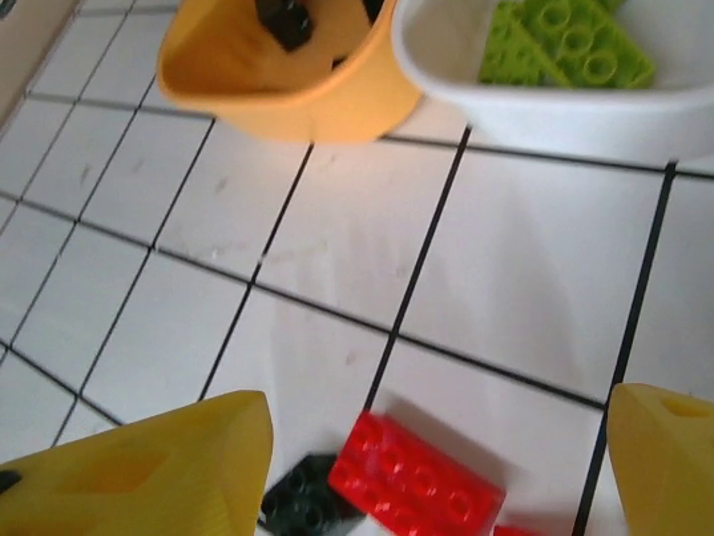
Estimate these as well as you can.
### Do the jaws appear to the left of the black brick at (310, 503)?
No.

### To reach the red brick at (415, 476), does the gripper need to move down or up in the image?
Down.

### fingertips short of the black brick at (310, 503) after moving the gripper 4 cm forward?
Yes.

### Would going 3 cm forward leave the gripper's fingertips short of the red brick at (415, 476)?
Yes.

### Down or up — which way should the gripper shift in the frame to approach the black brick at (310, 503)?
Down.

